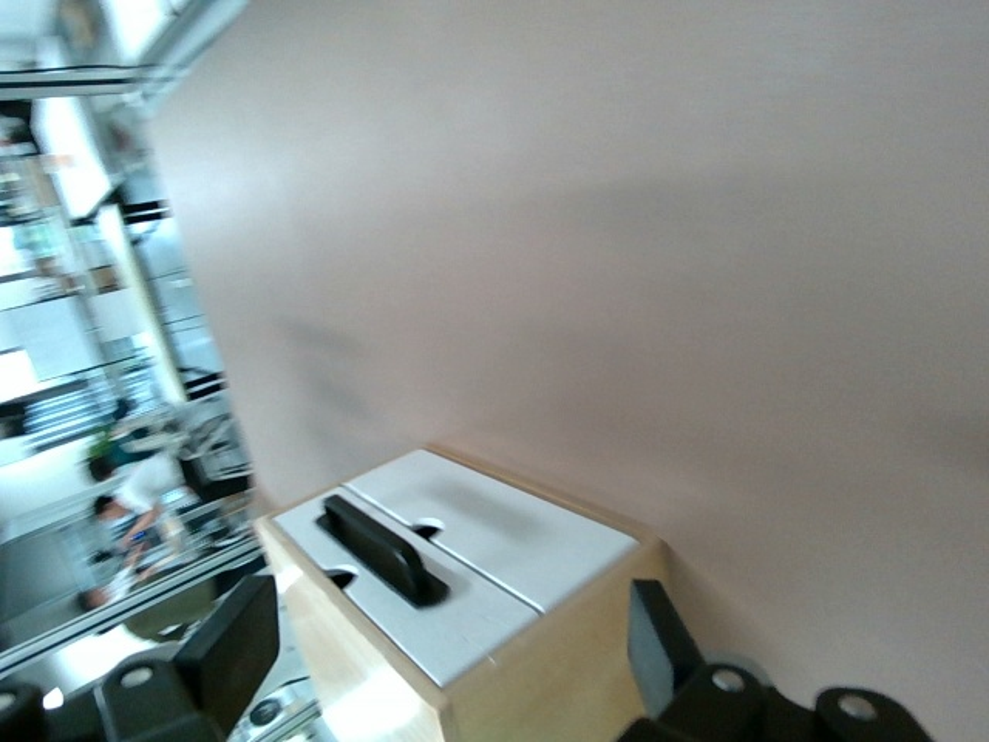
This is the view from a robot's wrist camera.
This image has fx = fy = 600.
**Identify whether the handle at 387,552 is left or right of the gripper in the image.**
left

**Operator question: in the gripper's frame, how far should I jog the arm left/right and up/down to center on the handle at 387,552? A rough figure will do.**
0.07 meters left, 0.11 meters down

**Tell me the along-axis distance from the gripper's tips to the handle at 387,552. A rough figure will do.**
0.27 meters

